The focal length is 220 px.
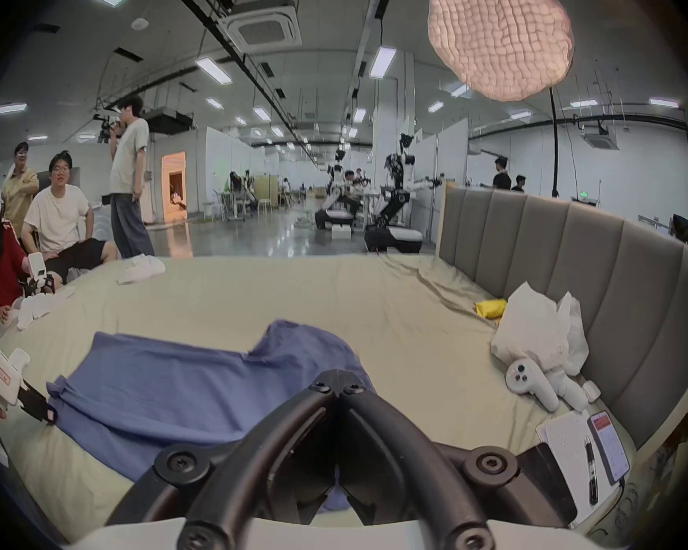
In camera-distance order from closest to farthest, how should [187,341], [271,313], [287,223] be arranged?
[187,341] < [271,313] < [287,223]

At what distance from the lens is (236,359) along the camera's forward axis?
1.213ft

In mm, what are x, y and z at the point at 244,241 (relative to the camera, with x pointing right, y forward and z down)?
(-1566, 3297, -525)

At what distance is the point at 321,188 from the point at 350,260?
20.280ft

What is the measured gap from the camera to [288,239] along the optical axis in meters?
3.360

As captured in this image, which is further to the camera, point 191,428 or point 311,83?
point 311,83

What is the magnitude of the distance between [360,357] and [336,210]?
12.791ft

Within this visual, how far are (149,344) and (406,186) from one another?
254.3 centimetres

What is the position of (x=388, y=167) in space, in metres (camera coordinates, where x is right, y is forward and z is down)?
(0.545, 2.487, -1.306)

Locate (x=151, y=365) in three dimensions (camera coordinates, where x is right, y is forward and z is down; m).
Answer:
(-0.375, 0.306, 0.177)

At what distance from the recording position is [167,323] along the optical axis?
1.446ft

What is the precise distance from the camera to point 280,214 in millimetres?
5578

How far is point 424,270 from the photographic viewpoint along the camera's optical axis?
0.825 metres

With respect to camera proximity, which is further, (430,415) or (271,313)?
(271,313)

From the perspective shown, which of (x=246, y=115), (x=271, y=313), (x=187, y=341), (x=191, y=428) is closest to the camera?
(x=191, y=428)

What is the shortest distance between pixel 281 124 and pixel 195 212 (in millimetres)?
4049

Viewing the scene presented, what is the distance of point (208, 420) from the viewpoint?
0.243m

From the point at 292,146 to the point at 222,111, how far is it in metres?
2.705

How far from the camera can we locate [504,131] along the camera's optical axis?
506.5cm

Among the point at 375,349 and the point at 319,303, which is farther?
the point at 319,303

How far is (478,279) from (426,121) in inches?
271.44

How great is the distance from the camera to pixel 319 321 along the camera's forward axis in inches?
20.24

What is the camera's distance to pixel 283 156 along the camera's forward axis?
21.321 feet
